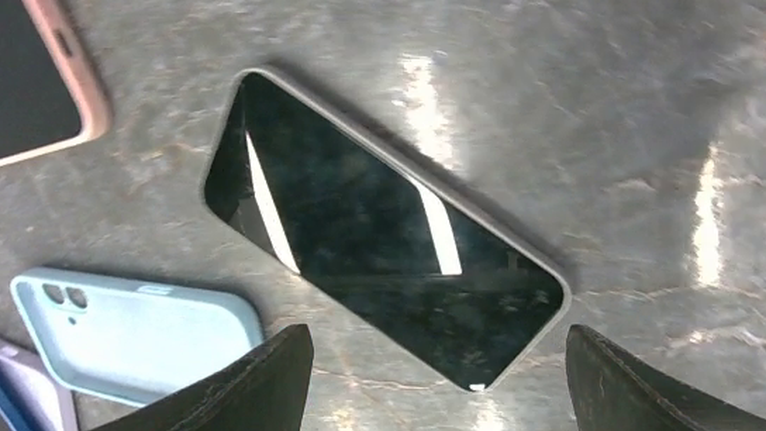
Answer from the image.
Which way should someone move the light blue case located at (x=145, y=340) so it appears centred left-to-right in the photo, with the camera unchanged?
Right.
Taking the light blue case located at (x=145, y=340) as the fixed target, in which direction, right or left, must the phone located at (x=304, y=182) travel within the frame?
Left.
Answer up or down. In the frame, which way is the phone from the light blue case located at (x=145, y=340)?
Up.
